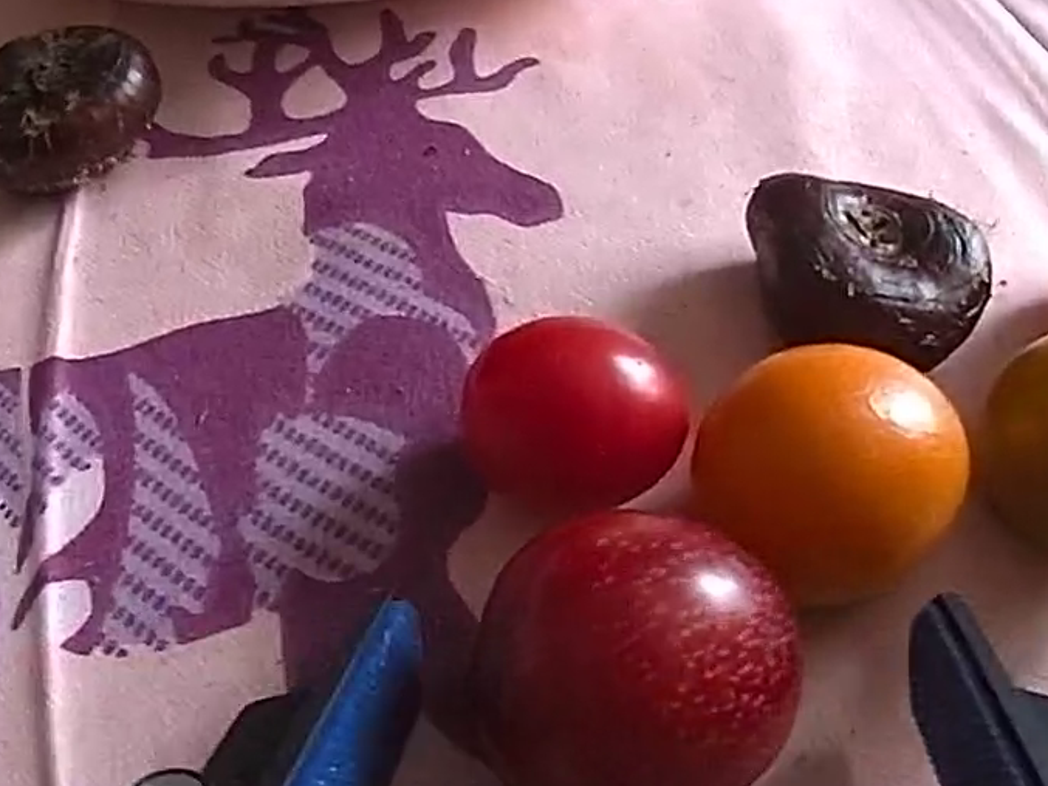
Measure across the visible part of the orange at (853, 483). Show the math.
True size ≈ 3.4 cm
Edges: (737, 381), (929, 549)
Size in pixels = √((929 - 737)² + (549 - 381)²) = 255 px
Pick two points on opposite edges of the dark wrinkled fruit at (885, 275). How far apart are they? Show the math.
True size ≈ 4.1 cm
Edges: (755, 251), (989, 294)
Size in pixels = √((989 - 755)² + (294 - 251)²) = 238 px
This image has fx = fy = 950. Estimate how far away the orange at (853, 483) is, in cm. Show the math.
Distance from the camera = focal length · true size / size in pixels = 950 · 3.4 / 255 = 12.7 cm
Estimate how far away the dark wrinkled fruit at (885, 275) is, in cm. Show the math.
Distance from the camera = focal length · true size / size in pixels = 950 · 4.1 / 238 = 16.4 cm
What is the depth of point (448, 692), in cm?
12.0
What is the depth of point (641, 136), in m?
0.20
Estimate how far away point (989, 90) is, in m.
0.23
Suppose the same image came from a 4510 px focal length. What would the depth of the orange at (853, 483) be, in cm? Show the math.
Distance from the camera = focal length · true size / size in pixels = 4510 · 3.4 / 255 = 60.1 cm
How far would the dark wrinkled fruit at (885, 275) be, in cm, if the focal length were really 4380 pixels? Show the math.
Distance from the camera = focal length · true size / size in pixels = 4380 · 4.1 / 238 = 75.5 cm
